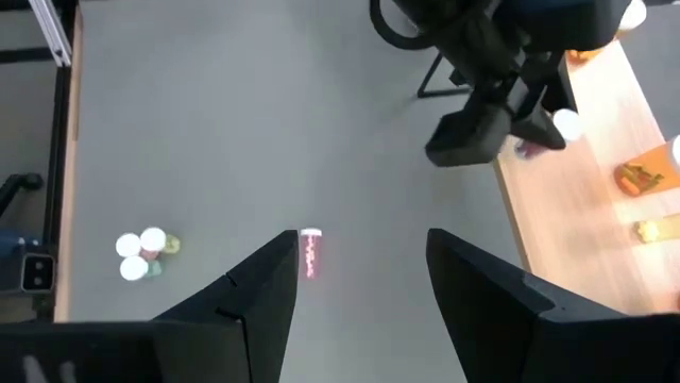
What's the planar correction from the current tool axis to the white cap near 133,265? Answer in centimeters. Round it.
left: 24 cm, down: 16 cm
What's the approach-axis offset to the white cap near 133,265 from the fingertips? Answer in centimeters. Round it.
23 cm
